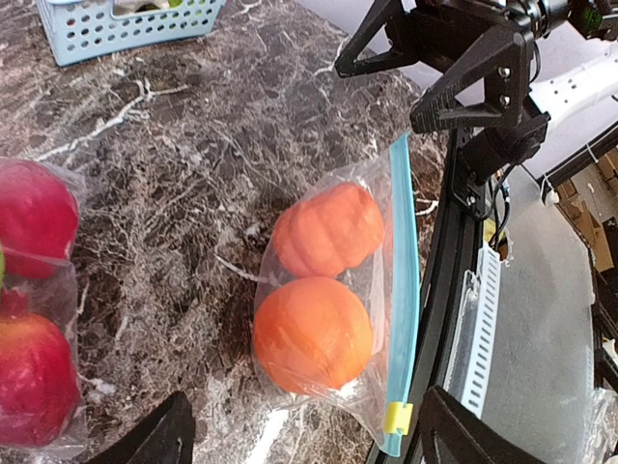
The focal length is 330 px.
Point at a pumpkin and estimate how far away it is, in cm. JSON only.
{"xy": [312, 328], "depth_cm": 17.3}
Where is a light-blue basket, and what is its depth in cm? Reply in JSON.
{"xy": [82, 29], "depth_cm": 22.2}
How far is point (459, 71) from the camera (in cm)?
14.7
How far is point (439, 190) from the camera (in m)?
0.405
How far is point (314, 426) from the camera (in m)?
0.212
